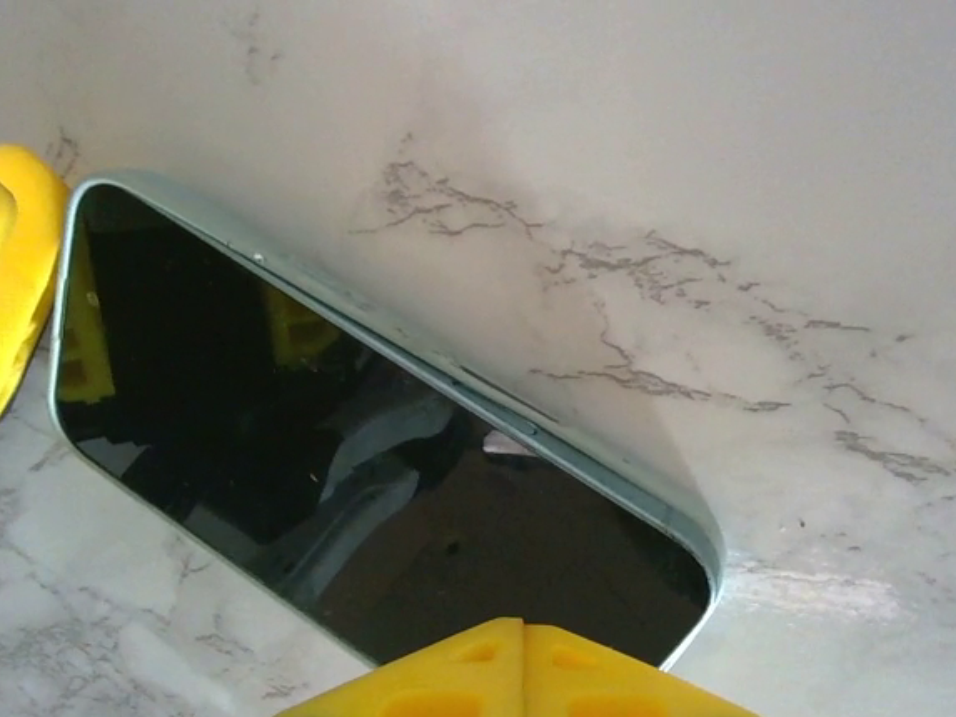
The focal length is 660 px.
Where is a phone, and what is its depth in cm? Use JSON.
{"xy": [411, 509], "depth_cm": 13.6}
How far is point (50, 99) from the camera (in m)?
0.145
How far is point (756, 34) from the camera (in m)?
0.103
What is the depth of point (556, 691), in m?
0.070
